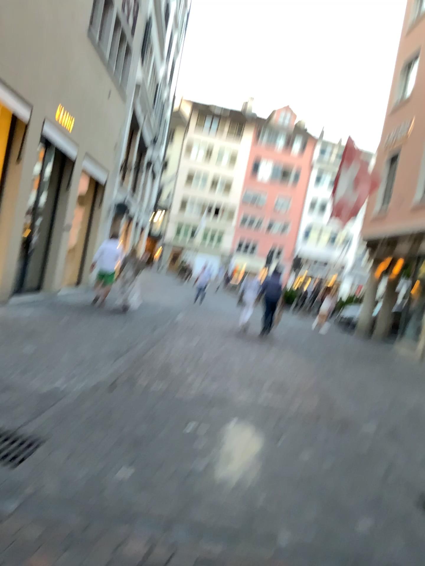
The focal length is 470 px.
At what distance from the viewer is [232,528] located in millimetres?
2270

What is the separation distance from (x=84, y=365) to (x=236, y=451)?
1866 millimetres

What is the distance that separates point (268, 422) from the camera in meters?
3.37

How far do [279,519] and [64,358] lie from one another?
267 centimetres

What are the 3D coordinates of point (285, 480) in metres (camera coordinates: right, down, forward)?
(0.42, 1.15, 2.66)

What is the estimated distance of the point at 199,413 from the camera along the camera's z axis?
11.3ft

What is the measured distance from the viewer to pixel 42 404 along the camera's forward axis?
3.46 meters

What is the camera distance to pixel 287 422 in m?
3.39

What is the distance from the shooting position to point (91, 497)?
2256mm

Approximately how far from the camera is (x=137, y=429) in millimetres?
3123

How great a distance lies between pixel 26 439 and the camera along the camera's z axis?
290cm

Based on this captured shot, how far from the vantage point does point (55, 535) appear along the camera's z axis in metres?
2.34

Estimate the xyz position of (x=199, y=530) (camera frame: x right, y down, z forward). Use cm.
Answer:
(-6, 124, 229)

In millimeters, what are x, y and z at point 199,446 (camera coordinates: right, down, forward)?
(-79, 1068, 2953)
